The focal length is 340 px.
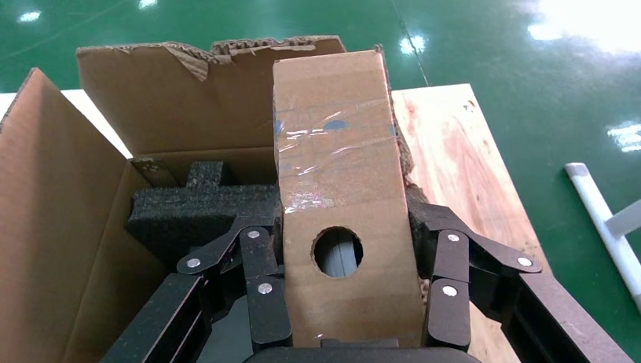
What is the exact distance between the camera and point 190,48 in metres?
0.293

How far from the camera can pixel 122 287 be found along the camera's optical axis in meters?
0.374

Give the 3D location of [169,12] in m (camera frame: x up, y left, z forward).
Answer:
(0.823, 0.735, 1.664)

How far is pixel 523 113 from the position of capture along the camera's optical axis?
4.194ft

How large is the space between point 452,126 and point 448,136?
0.045m

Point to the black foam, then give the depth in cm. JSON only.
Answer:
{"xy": [196, 210], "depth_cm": 36.9}

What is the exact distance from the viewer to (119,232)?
0.375 meters

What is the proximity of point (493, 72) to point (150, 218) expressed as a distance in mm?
1418

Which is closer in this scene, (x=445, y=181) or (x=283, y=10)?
(x=445, y=181)

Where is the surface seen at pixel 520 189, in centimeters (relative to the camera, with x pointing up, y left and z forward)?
(-2.8, -66.0, 112.6)

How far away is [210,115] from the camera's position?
1.170ft

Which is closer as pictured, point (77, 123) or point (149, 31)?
point (77, 123)

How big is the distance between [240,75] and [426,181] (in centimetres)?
81.6

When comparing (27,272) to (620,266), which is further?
(620,266)

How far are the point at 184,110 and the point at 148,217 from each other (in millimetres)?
123

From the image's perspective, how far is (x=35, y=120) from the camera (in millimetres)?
275

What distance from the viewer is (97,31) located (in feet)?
5.347

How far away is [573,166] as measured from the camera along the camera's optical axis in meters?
1.144

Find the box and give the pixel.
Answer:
(338,175)
